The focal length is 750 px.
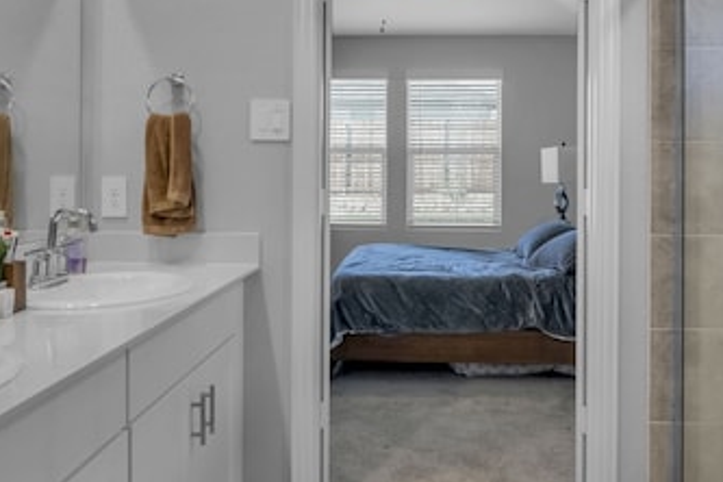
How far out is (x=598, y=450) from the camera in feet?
7.64

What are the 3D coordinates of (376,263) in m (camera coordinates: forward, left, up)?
(4.79, -0.10, -0.14)

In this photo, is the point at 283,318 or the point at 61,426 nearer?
the point at 61,426

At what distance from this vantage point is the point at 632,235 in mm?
2280

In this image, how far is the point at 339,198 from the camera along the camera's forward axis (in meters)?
6.79

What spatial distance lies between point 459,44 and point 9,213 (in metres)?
5.11

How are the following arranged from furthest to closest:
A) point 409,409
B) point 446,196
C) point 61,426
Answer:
point 446,196
point 409,409
point 61,426

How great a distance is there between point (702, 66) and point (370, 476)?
6.02 ft

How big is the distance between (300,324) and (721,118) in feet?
4.55

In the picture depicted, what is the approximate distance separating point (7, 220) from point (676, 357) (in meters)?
1.97

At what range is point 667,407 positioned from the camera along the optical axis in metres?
2.30

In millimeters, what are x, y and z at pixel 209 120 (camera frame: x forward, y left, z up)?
(2396, 476, 383)

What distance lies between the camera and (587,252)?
91.4 inches

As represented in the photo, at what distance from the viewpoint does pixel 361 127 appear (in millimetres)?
6740

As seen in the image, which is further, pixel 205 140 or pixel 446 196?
pixel 446 196

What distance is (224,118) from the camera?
94.2 inches

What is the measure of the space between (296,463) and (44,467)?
4.38 ft

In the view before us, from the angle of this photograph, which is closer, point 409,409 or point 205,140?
point 205,140

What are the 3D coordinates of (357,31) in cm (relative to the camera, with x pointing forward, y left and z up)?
(649, 3, 183)

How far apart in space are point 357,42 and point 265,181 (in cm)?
458

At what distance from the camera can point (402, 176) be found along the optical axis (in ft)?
22.0

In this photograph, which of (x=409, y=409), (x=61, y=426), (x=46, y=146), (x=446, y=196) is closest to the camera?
(x=61, y=426)

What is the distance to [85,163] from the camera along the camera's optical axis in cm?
245
